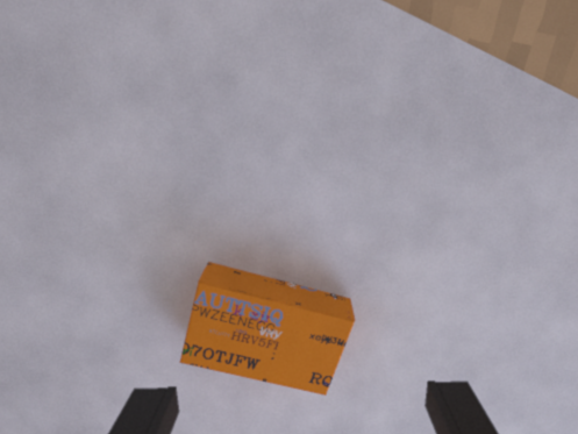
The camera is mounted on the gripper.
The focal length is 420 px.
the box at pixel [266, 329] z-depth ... 18.7 centimetres
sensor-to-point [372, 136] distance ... 18.1 centimetres
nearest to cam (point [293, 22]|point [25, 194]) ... Point [293, 22]
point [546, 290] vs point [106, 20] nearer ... Point [106, 20]
